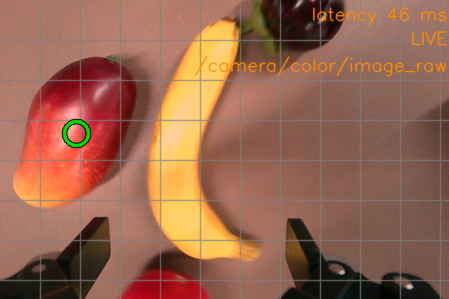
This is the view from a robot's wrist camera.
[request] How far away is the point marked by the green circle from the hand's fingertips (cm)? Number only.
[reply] 10.2
